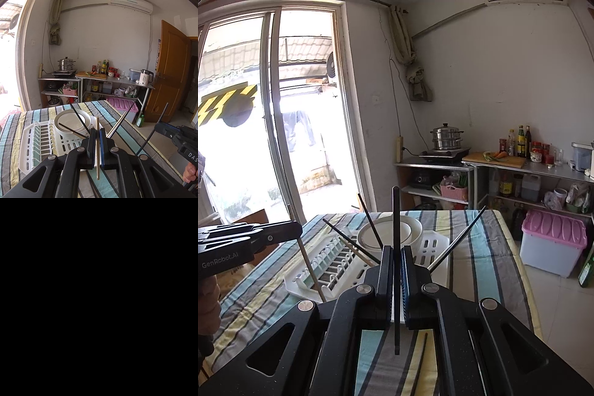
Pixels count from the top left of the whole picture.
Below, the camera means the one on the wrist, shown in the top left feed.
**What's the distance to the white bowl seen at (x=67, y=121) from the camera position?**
0.37 meters.

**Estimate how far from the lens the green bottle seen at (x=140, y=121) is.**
1.46 meters.

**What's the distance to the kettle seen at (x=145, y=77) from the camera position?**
1.21 meters.

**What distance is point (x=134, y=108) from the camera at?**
1.44 meters.

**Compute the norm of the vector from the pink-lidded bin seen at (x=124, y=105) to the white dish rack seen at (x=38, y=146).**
1.38 meters.

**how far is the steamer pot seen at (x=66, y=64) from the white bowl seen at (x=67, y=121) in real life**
1.21 meters.

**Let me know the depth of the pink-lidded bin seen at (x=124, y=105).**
1.49 meters.

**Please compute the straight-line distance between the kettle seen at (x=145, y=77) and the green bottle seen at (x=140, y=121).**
0.74 meters.

